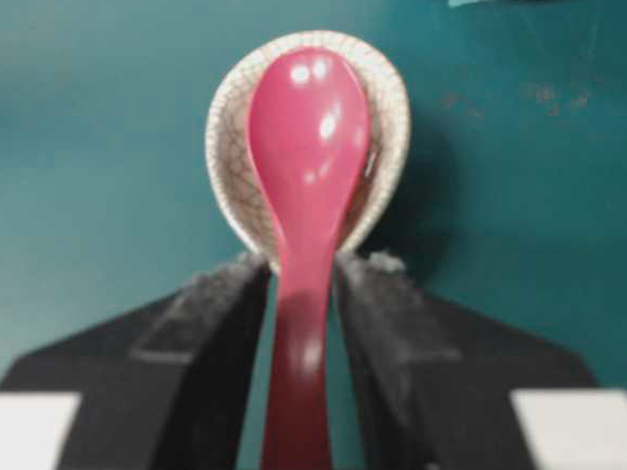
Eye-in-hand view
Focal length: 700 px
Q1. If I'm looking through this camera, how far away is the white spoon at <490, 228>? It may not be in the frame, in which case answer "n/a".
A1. n/a

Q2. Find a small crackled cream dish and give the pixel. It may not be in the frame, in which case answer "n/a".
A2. <393, 119>

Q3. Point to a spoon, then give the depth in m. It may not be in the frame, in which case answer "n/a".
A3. <307, 193>, 0.213 m

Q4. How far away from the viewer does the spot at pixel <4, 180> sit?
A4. 0.260 m

